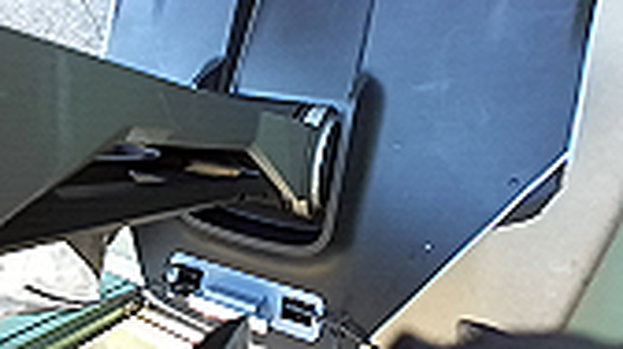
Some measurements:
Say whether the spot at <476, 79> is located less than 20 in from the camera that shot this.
Yes
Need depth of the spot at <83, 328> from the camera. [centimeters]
Its depth is about 80.8 cm.
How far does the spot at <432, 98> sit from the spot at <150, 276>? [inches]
Approximately 18.1 in.
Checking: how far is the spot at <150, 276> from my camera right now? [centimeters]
Roughly 49.6 cm from the viewpoint.
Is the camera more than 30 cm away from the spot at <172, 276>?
Yes
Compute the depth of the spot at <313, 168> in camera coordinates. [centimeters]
About 32.8 cm from the camera.
